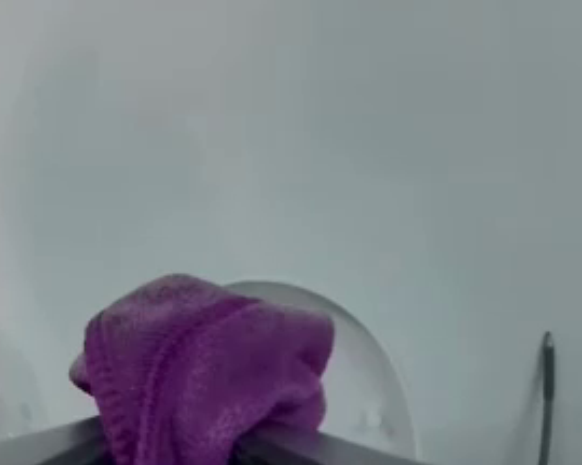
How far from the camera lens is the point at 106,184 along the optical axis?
79.8 cm

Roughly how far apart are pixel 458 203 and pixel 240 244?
442mm

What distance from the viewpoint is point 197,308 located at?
9.8cm

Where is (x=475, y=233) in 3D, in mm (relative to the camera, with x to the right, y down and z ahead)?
(345, -1, 619)

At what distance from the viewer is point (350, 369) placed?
0.386 metres

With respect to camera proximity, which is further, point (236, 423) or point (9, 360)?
point (9, 360)

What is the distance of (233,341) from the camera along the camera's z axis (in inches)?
3.87

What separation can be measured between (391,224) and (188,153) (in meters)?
0.465

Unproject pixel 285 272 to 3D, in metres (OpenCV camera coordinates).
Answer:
(-0.010, 0.084, 0.704)

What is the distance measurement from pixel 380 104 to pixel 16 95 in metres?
1.172

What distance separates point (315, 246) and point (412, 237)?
18.6cm

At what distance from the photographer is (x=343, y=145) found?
65.8cm

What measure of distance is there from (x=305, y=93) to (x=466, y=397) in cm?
67.2

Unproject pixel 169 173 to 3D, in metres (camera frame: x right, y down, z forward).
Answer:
(-0.287, -0.149, 0.751)

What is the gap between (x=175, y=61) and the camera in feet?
2.358

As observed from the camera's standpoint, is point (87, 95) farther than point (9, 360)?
No

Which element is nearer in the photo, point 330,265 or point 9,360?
point 330,265

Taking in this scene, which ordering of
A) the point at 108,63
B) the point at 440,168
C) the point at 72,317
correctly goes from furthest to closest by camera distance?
the point at 72,317, the point at 108,63, the point at 440,168

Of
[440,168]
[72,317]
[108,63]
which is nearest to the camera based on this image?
[440,168]

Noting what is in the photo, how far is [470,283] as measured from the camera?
61.4cm

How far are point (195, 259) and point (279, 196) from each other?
253 millimetres

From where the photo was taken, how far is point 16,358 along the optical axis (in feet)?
3.407

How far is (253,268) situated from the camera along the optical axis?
2.378 feet
